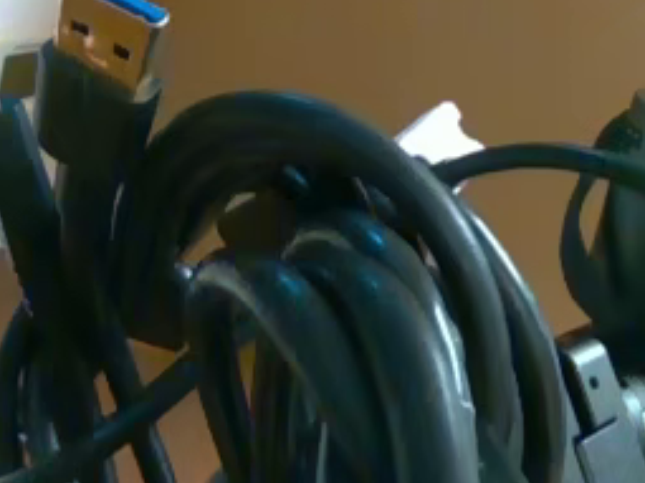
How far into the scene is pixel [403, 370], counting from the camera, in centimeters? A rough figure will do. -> 8 cm
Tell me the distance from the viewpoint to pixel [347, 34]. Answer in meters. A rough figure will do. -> 0.90 m
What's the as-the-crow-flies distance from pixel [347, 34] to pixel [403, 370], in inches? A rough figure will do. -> 34 in
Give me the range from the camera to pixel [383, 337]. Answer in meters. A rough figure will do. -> 0.08 m
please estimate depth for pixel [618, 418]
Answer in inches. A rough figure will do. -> 8 in
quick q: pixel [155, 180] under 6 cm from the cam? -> No
